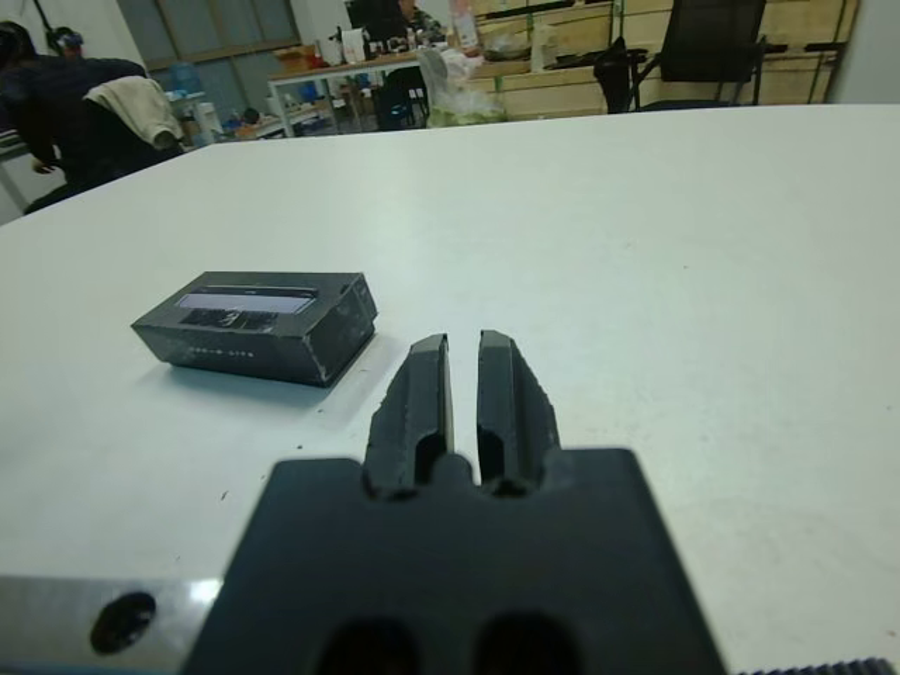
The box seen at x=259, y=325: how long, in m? I make the box seen at x=259, y=325 about 0.128 meters.
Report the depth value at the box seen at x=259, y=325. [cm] That's 19.5 centimeters.
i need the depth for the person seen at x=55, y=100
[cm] Depth: 145.2 centimeters.
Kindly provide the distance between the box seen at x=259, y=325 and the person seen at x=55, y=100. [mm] Somewhere around 2103 millimeters.
